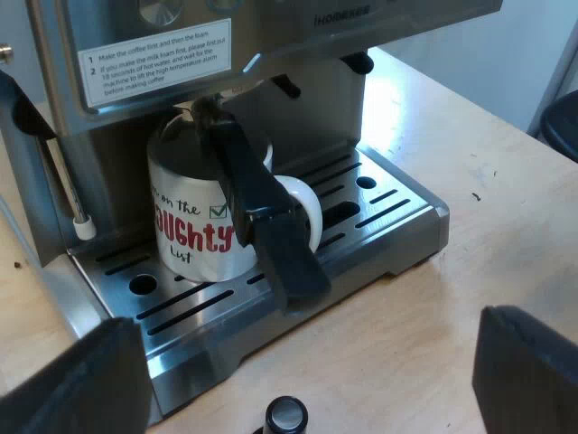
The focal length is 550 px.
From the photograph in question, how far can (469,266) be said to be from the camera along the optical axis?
51.3 cm

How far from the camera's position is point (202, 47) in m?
0.235

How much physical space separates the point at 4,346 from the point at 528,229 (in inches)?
19.01

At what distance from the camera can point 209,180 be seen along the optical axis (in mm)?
328

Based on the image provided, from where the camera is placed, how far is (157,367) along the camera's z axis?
34.2cm

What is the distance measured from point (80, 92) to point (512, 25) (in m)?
1.330

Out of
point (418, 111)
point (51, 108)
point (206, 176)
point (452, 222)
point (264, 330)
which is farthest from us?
point (418, 111)

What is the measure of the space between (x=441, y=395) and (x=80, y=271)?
277 millimetres

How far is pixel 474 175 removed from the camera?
0.617 metres

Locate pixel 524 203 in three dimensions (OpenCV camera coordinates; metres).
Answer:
(0.243, -0.029, 0.589)

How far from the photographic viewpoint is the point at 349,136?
1.761 feet

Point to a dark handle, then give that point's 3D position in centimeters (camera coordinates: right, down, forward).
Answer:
(271,226), at (-1.1, -0.2, 24.2)

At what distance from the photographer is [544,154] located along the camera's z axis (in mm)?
662

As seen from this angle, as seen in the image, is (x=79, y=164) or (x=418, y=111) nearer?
(x=79, y=164)

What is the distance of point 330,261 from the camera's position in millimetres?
421

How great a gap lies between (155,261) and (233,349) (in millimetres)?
87

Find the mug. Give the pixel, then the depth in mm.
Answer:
(194,226), 351 mm

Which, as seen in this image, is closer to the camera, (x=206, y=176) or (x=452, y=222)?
(x=206, y=176)

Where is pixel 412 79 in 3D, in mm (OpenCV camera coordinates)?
(162, -211, 767)

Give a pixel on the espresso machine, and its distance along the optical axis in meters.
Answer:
(117,54), 0.212 meters
